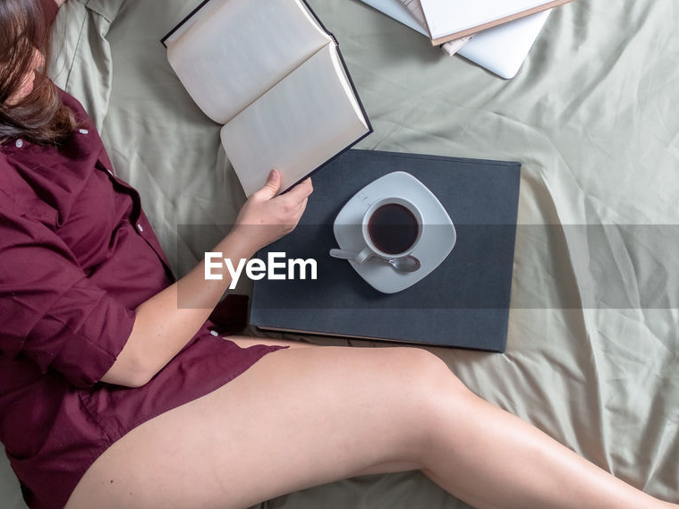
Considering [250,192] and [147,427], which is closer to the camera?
[147,427]

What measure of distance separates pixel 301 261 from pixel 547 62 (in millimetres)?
412

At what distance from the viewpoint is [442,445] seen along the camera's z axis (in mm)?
848

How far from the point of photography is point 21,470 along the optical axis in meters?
0.83

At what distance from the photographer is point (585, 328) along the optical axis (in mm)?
912

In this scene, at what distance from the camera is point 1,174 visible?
2.44 feet

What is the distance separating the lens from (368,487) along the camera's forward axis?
93 cm

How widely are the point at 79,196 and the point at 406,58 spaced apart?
460 millimetres

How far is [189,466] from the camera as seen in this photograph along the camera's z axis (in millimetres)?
790

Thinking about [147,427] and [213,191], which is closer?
[147,427]

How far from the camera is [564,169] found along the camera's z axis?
0.97m

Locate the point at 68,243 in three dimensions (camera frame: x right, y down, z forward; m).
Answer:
(-0.29, -0.01, 0.82)

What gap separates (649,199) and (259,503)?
603 mm

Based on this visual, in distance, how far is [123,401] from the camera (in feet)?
2.66

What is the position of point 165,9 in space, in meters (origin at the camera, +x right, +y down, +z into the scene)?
(-0.24, -0.34, 1.05)

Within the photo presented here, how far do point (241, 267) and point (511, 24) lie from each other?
47cm

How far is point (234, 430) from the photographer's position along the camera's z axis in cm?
81

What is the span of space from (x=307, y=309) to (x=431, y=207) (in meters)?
0.20

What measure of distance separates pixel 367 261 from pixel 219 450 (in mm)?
283

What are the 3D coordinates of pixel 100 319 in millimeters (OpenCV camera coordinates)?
(-239, 66, 765)
